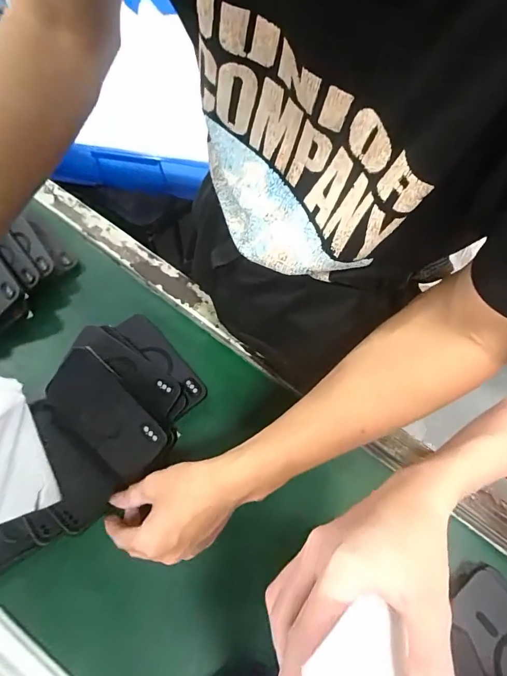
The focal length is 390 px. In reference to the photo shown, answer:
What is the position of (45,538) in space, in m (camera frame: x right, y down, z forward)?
(-0.191, 0.184, 0.358)

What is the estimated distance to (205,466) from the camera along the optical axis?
33.4 centimetres

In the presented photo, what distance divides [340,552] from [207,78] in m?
0.300

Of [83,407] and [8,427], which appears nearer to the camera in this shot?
[8,427]

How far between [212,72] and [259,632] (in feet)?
1.401

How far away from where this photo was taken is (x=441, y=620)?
0.212 meters

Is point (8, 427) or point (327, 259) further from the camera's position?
point (8, 427)

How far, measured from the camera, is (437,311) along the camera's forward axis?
26.0cm

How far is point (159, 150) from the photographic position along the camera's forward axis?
0.612 meters

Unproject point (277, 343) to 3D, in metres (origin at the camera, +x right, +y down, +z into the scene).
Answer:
(0.025, 0.006, 0.398)

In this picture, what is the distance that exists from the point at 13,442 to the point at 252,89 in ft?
1.193

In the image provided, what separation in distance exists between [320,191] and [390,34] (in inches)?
3.74

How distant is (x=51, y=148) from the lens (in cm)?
32.3

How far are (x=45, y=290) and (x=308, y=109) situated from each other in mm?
427

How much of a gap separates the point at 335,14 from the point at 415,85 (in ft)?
0.167

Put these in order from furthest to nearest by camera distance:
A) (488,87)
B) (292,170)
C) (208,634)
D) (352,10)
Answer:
(208,634) > (292,170) > (352,10) > (488,87)

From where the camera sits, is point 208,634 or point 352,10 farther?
point 208,634

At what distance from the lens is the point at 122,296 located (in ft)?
1.839

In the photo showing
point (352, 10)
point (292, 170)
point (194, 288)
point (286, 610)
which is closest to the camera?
point (352, 10)

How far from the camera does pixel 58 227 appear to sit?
0.575m

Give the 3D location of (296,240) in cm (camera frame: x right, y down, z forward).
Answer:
(3.1, -7.0, 27.8)

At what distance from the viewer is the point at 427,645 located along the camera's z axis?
20.3 cm

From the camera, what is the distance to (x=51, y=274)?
0.524m
